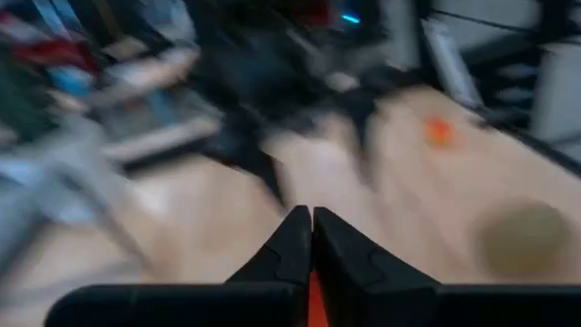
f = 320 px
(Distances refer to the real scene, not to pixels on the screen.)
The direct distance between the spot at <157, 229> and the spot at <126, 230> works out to 5.9 cm.
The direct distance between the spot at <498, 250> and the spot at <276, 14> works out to 25.7 cm.
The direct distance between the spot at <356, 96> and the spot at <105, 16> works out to 458.9 cm.
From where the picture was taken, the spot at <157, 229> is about 45.0 cm away.
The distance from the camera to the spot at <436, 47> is 53.0 cm.
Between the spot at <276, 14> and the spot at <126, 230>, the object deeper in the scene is the spot at <126, 230>.
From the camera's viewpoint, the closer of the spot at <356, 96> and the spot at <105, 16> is the spot at <356, 96>.
